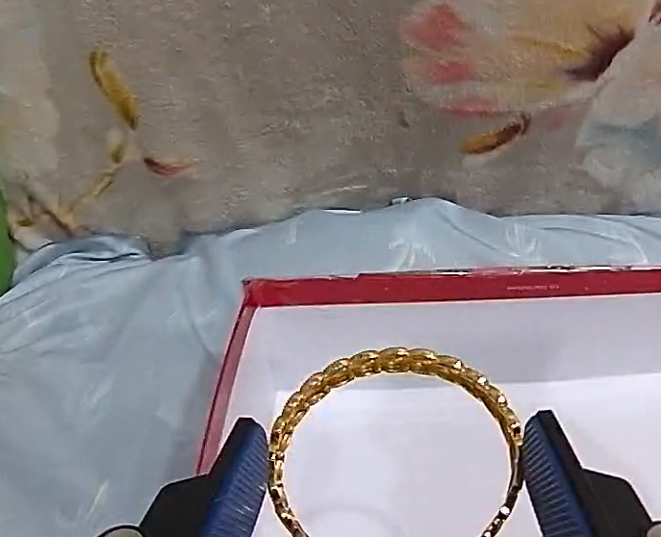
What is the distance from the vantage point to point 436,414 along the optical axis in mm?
356

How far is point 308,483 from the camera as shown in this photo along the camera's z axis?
0.322 metres

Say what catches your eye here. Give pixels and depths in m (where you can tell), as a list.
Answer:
- gold open bangle (391, 379)
- open red box (506, 284): 0.324 m
- light blue sheet (5, 418): 0.367 m

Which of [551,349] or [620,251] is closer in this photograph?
[551,349]

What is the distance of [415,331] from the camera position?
344 millimetres

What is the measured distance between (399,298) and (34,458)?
0.258m

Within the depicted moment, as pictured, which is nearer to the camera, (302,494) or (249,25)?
(302,494)

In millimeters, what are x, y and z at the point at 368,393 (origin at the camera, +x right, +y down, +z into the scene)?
(24, 80, 374)

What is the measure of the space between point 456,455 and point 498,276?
108mm

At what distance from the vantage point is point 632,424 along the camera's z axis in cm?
32.8

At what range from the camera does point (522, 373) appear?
1.183 feet

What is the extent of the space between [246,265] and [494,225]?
18.9 cm

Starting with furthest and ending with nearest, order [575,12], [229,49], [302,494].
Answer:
[229,49] > [575,12] > [302,494]

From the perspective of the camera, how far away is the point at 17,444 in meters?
0.349

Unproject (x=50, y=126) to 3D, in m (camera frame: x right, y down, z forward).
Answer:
(-0.236, -0.117, 0.446)

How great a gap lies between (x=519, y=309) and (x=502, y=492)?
106mm

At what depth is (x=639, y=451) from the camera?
31.2 centimetres

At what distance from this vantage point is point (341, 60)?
39.5cm
